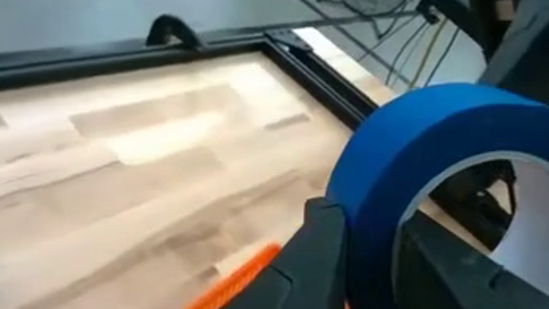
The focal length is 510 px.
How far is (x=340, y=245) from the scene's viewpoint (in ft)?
0.28

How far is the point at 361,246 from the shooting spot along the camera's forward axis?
97mm

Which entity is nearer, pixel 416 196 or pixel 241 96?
pixel 416 196

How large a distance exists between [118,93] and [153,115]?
50 mm

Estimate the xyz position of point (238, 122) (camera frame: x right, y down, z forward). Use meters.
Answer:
(-0.048, -0.045, 0.715)

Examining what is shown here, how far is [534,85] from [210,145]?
0.52 m

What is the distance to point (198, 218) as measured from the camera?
555 millimetres

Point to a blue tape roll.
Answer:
(485,219)

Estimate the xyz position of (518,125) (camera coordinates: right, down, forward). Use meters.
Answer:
(0.048, -0.006, 0.097)

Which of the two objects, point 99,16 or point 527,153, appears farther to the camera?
point 99,16

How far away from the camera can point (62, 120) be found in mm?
573

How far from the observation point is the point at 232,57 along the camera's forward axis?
0.84m

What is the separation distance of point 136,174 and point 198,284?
0.476 feet

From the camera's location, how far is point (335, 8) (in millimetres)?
3971

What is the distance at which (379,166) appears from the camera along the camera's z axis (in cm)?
9.7

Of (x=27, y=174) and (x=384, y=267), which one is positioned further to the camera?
(x=27, y=174)

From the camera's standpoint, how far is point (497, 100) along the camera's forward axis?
97 millimetres

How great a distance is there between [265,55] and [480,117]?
2.695ft
